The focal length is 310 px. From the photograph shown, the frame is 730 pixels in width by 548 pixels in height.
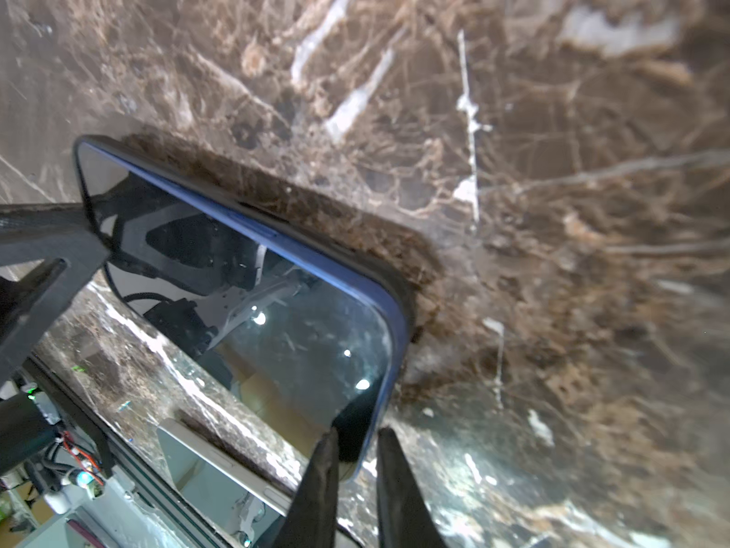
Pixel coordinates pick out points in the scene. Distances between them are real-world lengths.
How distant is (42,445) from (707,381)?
51.1cm

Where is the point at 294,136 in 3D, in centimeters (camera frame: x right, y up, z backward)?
(-2.0, 3.6, -8.4)

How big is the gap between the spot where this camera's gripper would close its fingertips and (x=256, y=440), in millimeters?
87

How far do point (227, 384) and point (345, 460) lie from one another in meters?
0.057

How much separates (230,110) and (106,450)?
0.372m

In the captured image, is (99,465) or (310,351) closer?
(310,351)

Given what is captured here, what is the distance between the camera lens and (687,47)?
4.7cm

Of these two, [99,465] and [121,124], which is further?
[99,465]

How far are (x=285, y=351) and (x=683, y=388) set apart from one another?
9.5 centimetres

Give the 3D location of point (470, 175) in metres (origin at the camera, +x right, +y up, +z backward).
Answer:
(0.023, 0.020, -0.067)

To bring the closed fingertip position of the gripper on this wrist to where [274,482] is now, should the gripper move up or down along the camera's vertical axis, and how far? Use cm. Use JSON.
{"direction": "down", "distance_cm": 5.4}

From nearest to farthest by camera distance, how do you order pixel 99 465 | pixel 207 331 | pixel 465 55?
1. pixel 465 55
2. pixel 207 331
3. pixel 99 465

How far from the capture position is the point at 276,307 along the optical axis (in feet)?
0.295

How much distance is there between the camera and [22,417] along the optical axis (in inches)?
11.97

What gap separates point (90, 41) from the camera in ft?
0.361

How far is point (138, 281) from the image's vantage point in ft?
0.429

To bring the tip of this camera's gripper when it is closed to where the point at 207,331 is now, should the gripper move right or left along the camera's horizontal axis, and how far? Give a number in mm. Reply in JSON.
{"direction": "left", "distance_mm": 57}

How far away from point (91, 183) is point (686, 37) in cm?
17.4

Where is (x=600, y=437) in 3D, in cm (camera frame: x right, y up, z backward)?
(5.6, -3.6, -7.4)

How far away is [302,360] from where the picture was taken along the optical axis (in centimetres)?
9.3

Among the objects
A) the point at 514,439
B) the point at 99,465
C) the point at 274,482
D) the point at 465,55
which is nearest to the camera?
the point at 465,55

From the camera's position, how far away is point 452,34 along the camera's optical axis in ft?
0.197

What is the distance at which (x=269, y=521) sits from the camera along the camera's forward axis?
0.551ft

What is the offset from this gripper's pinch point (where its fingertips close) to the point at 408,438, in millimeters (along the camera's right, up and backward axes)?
(18, -2, -10)

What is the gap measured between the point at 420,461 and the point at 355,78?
0.360ft

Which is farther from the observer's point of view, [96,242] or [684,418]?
[96,242]

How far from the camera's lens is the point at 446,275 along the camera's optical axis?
3.06 inches
